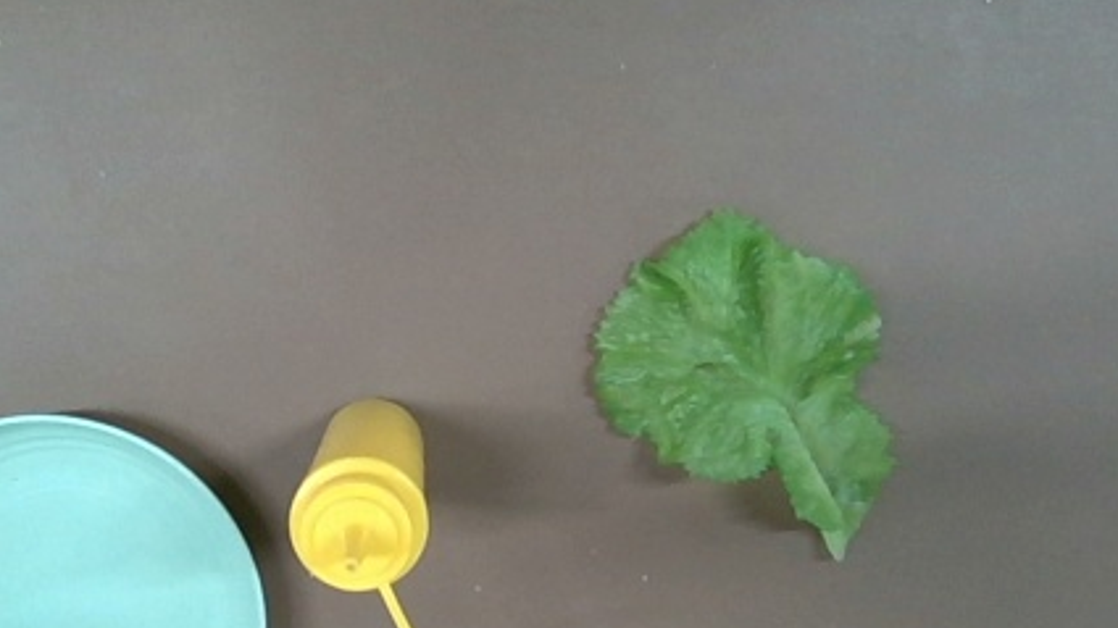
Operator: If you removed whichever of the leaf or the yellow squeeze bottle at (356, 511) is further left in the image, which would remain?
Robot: The leaf
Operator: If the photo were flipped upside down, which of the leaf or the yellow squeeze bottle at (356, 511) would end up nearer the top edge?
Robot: The yellow squeeze bottle
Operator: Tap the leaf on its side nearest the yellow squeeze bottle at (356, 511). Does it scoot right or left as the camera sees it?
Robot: Right
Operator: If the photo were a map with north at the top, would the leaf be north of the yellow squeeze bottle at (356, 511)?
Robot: Yes
